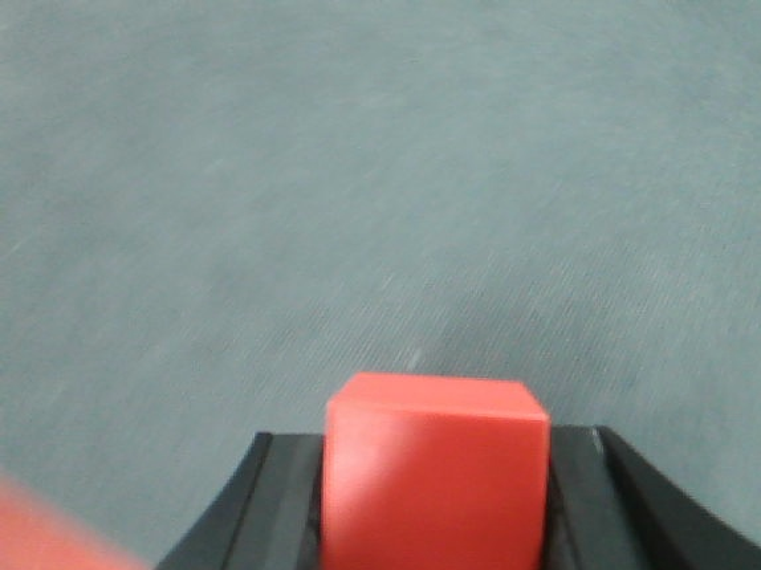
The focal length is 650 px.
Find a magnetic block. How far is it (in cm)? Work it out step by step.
Location: (438, 460)
Endpoints: (322, 494), (542, 509)
Apparent size = sqrt((542 - 322)**2 + (509 - 494)**2) = 221 px
Physical size ~ 3.2 cm
Distance from the camera = focal length * physical size / apparent size = 650 * 3.2 / 221 = 9.4 cm
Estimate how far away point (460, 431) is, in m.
0.10
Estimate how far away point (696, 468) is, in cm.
29.5
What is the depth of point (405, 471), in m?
0.10
